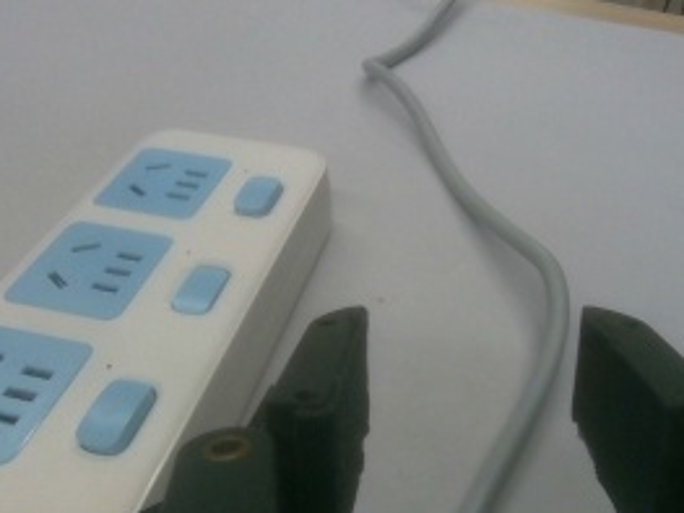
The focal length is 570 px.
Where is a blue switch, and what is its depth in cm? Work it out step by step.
Location: (123, 404)
Endpoints: (92, 451), (137, 384)
Span in pixels = sqrt((137 - 92)^2 + (451 - 384)^2) = 81 px
Real span ≈ 1.8 cm
Distance = focal length * real span / span in pixels = 570 * 1.8 / 81 = 12.7 cm
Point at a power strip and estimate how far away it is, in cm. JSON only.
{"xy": [105, 358], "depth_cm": 14.0}
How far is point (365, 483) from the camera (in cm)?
15.4
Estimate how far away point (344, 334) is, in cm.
9.0
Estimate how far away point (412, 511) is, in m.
0.150
